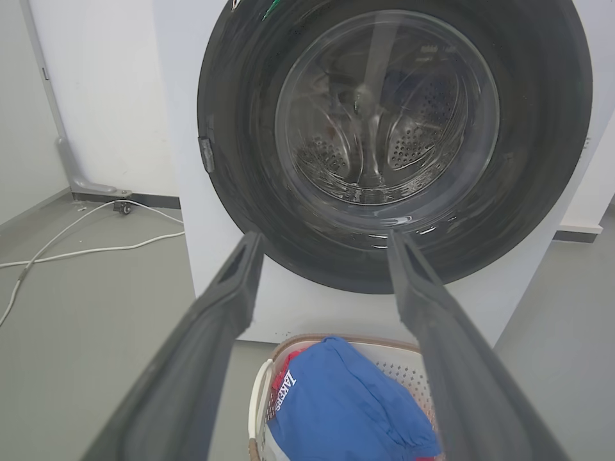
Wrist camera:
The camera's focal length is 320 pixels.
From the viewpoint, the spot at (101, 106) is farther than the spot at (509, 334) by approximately 30.8 centimeters.
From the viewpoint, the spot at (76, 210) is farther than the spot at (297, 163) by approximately 71.2 centimeters.
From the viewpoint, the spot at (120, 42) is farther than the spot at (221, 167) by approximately 50.3 centimeters.
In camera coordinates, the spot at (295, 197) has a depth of 49.5 centimeters.
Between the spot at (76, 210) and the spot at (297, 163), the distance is 110.1 centimeters.
